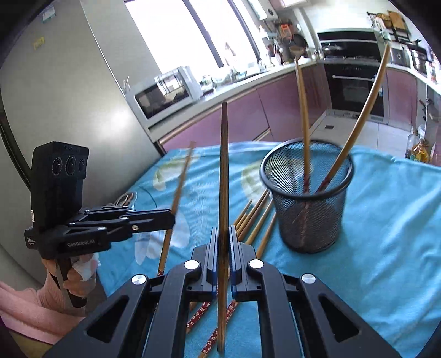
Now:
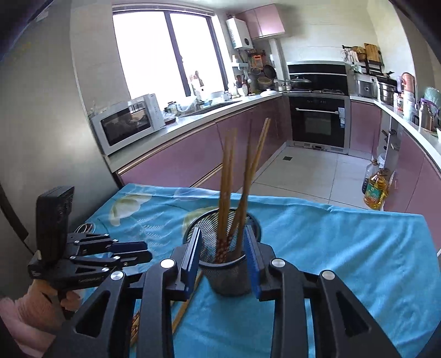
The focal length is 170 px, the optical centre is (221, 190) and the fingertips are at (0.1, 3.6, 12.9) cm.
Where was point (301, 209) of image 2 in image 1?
[367, 156]
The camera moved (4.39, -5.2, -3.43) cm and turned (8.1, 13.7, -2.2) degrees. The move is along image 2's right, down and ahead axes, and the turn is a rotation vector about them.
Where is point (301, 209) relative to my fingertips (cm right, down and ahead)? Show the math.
Same point in image 1: (367, 156)
Lens distortion: too large to triangulate
Depth by eye ~ 30.2 cm
Right of the camera ~ 15.4 cm
Down from the camera ~ 3.6 cm
From the fingertips = (right, down, depth) - fingertips = (15.4, 3.6, 30.2) - (0.1, 3.6, 12.9) = (15.3, 0.0, 17.3) cm
Between the fingers? no
